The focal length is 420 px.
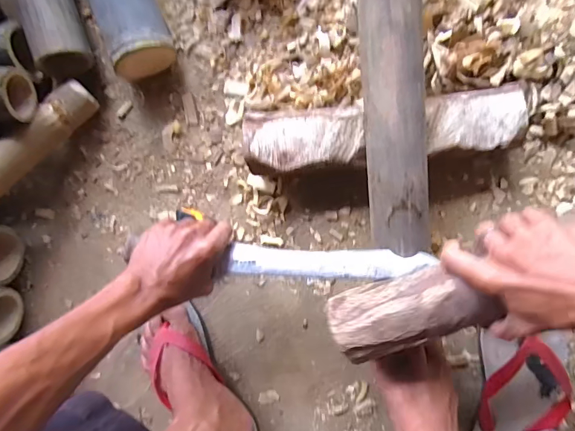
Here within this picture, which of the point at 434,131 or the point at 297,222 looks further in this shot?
the point at 297,222

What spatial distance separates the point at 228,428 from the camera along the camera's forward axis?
48.4 centimetres

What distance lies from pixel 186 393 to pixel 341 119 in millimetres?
357

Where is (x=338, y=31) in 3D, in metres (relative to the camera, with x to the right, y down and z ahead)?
(0.061, -0.221, 0.504)

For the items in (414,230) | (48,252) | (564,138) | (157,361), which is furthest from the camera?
(48,252)

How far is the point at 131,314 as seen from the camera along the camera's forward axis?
1.213 ft

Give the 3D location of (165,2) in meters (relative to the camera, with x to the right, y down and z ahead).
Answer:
(-0.160, -0.279, 0.547)

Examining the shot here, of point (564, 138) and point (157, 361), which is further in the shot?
point (157, 361)

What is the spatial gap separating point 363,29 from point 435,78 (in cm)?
12.4

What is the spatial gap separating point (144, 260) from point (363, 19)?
316 mm

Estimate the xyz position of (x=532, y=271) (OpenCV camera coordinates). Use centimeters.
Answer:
(18.4, 4.2, 31.4)

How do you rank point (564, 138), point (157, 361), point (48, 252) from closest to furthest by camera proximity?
point (564, 138), point (157, 361), point (48, 252)

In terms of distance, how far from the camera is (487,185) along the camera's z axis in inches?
19.65

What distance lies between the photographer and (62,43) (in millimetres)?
506

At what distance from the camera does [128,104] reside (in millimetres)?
562

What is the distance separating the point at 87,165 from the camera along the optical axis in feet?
1.880

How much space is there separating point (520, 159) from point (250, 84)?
1.112 feet

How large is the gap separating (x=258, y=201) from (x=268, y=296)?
0.124 metres

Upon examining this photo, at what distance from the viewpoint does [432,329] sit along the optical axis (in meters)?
0.374

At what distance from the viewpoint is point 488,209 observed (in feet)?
1.639

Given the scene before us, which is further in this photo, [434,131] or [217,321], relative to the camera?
[217,321]

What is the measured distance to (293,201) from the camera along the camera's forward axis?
53.4cm

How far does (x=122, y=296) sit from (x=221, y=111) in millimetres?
279
